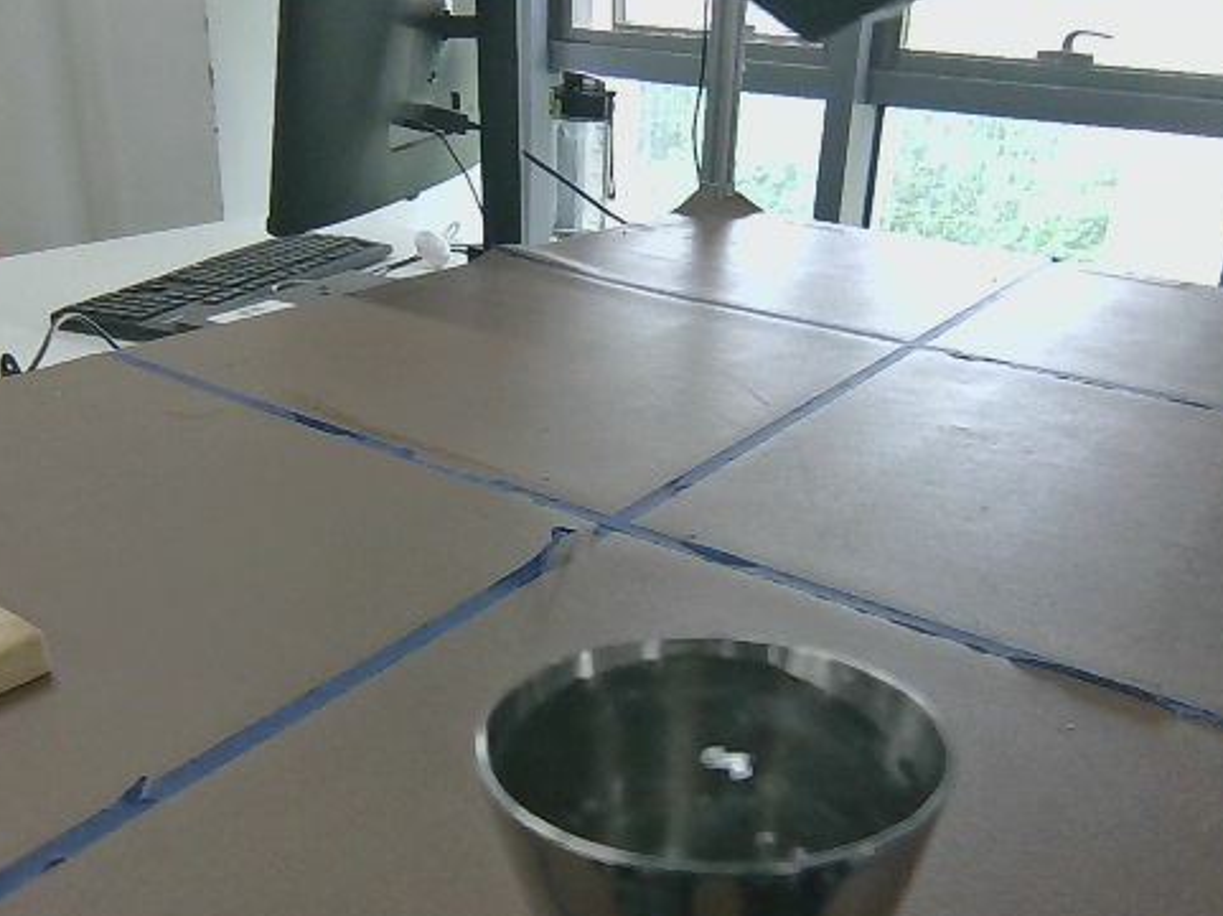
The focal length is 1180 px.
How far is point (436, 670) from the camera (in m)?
0.445
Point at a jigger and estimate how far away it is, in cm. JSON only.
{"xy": [720, 805], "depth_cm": 13.9}
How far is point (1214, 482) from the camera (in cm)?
65.3
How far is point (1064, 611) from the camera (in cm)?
50.9
